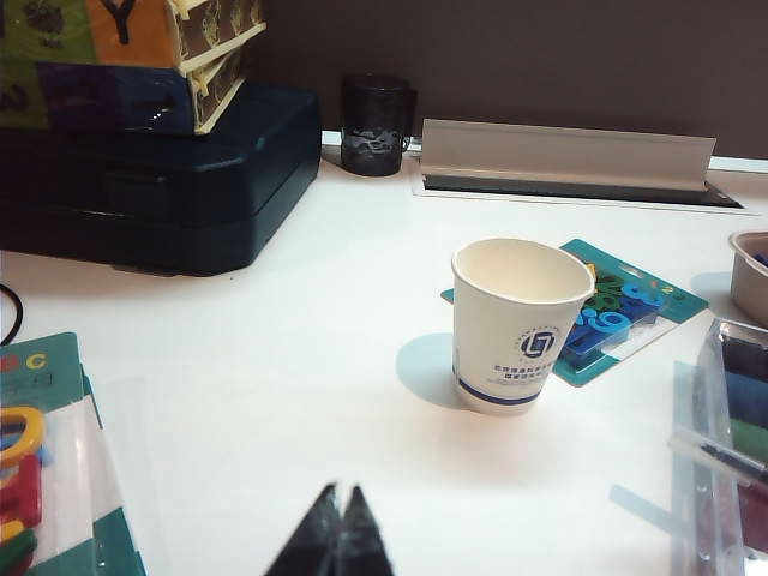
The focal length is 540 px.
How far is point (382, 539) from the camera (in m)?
0.246
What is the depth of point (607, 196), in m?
0.636
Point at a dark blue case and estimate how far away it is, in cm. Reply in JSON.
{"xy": [156, 181], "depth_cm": 37.9}
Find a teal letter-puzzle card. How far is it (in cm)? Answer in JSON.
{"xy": [624, 313], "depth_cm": 40.1}
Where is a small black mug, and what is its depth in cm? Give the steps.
Location: (376, 124)
Endpoints: (376, 176), (378, 75)
Apparent size = √((378 − 376)² + (176 − 75)²) = 101 px
Actual size ≈ 11.5 cm
Depth = focal length × actual size ÷ apparent size = 540 × 11.5 ÷ 101 = 61.5 cm
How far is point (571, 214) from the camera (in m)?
0.582
